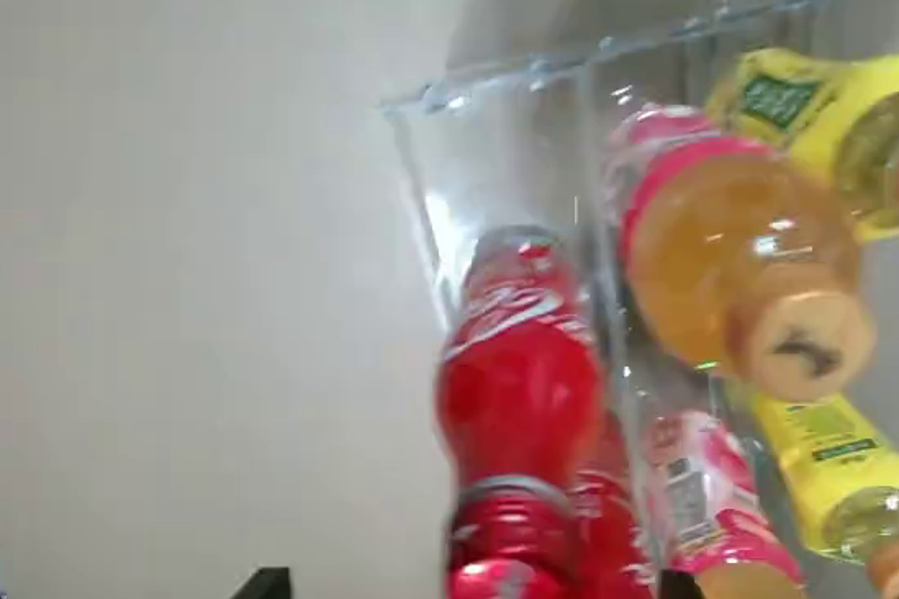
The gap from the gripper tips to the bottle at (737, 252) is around 10.6 centimetres.
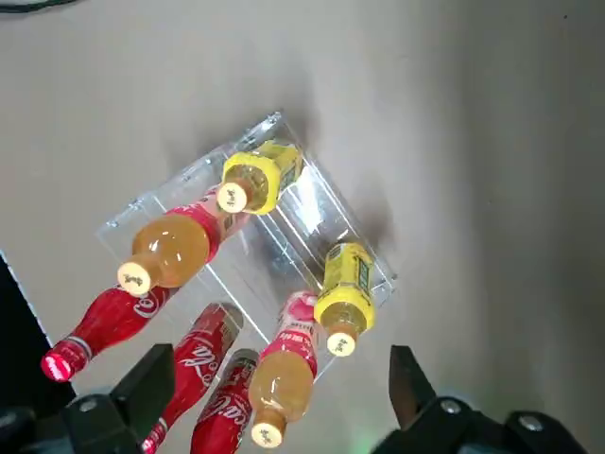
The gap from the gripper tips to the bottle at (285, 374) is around 23.3 centimetres.
